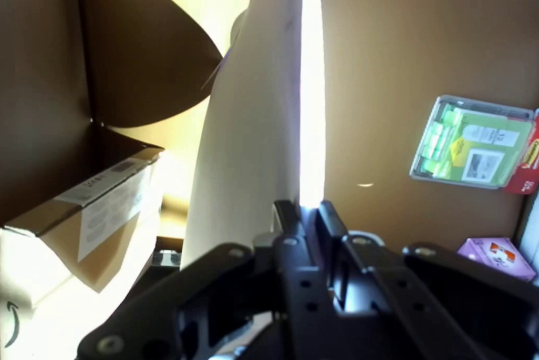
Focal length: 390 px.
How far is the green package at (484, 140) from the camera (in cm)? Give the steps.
True size ≈ 9.5 cm
Edge pixels: (478, 187), (490, 103)
Size in the image = √((490 − 478)² + (187 − 103)²) = 85 px
Depth = focal length × true size / size in the image = 390 × 9.5 / 85 = 43.6 cm
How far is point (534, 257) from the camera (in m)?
0.493
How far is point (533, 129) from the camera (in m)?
0.441
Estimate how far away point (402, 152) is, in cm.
44.2
